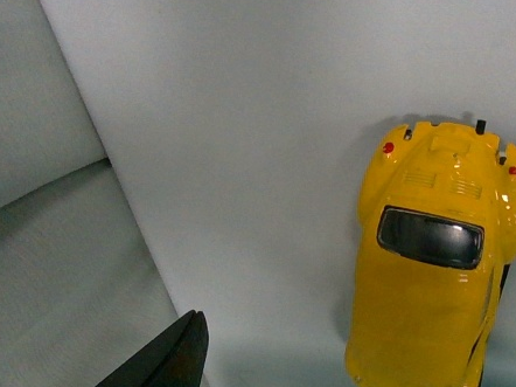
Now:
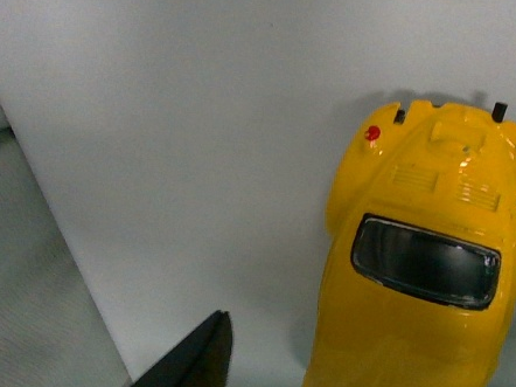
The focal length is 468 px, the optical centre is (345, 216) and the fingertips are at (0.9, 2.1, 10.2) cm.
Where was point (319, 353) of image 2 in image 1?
[357, 315]
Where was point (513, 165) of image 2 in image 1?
[491, 165]
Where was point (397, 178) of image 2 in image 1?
[407, 179]
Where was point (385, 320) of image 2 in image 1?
[404, 282]
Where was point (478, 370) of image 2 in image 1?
[474, 314]
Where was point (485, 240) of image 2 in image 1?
[472, 219]
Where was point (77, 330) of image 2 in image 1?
[157, 320]
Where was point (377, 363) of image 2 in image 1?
[400, 316]
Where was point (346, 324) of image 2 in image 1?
[375, 289]
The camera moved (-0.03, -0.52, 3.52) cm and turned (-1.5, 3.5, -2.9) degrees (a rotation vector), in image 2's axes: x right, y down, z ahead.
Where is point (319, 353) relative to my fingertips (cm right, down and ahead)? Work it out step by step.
In image 1: (357, 315)
Lens distortion: small
With the camera's turn undone = (357, 315) rotated by (1.5, -3.5, 2.9) degrees = (324, 302)
Parallax in y = 302 - 353 = -51 px
Pixels from centre = 302 - 216 = 86 px
Depth = (focal length * move down - pixels from centre * move ahead) / parallax = (468 * (-0.52) - 86 * 3.52) / (-51) = (-243.36 - 302.72) / (-51) = -546.08 / (-51) = 10.7 cm
Right of the camera = (x - centre x) * depth / focal length = (319 - 345) * 10.7 / 468 = -0.6 cm
Down from the camera = (y - centre y) * depth / focal length = (353 - 216) * 10.7 / 468 = 3.1 cm
From the fingertips = (right, down, depth) - fingertips = (-0.6, 3.1, 10.7) - (0.9, 2.1, 10.2) = (-1.5, 1.0, 0.5) cm
Between the fingers? maybe
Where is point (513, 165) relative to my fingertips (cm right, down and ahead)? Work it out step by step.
In image 1: (491, 165)
Lens distortion: small
With the camera's turn undone = (491, 165) rotated by (1.5, -3.5, 2.9) degrees = (463, 160)
Parallax in x = 463 - 513 = -50 px
Pixels from centre = 463 - 345 = 118 px
Depth = (focal length * move right - pixels from centre * move ahead) / parallax = (468 * (-0.03) - 118 * 3.52) / (-50) = (-14.04 - 415.36) / (-50) = -429.4 / (-50) = 8.6 cm
Right of the camera = (x - centre x) * depth / focal length = (513 - 345) * 8.6 / 468 = 3.1 cm
Down from the camera = (y - centre y) * depth / focal length = (165 - 216) * 8.6 / 468 = -0.9 cm
From the fingertips = (right, down, depth) - fingertips = (3.1, -0.9, 8.6) - (0.9, 2.1, 10.2) = (2.2, -3.0, -1.6) cm
Between the fingers? no
